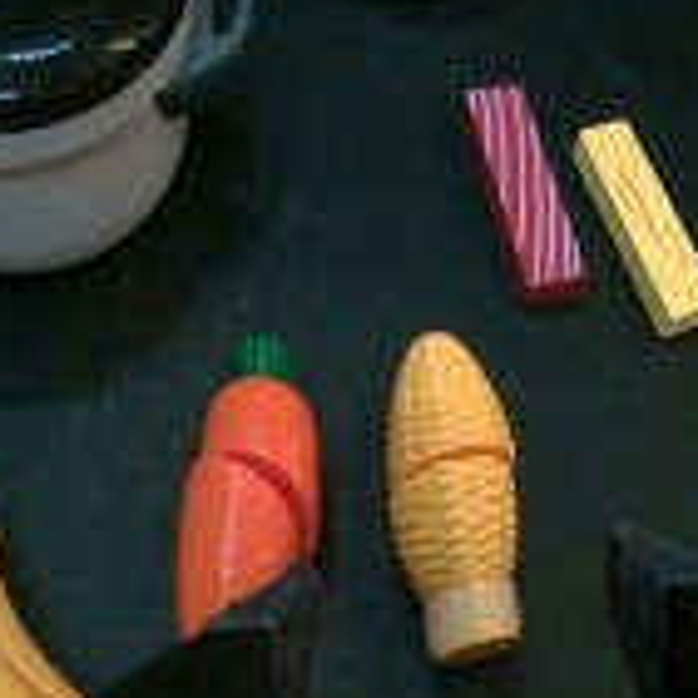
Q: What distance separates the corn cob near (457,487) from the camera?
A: 21.2 cm.
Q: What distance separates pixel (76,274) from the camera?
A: 27.0 cm.
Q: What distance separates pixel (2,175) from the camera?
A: 22.9 cm.
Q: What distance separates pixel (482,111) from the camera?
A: 31.2 cm.
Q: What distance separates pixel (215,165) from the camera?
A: 29.6 cm.
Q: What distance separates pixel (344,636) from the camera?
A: 22.8 cm.
